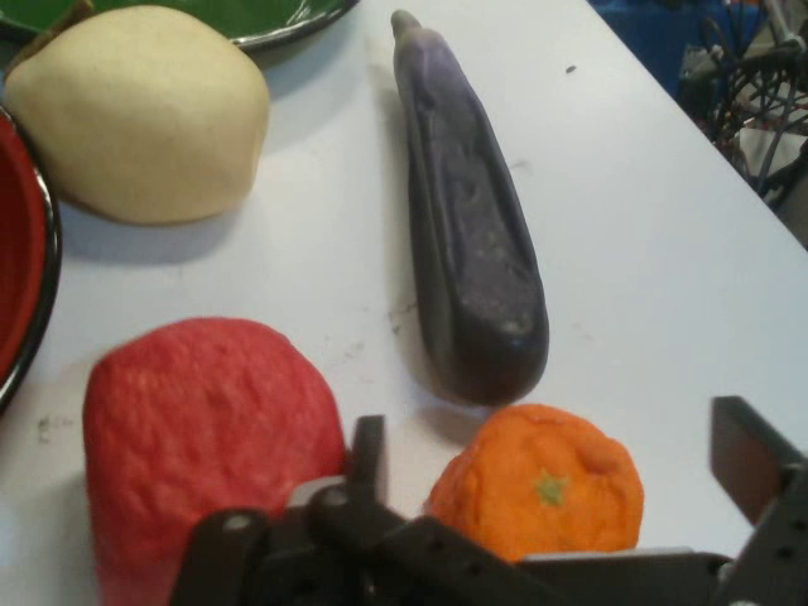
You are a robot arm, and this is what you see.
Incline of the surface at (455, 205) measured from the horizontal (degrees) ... 3
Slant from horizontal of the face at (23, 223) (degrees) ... 63
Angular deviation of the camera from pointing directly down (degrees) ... 39
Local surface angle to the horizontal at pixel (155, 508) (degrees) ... 24
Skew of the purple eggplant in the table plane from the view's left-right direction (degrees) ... 85
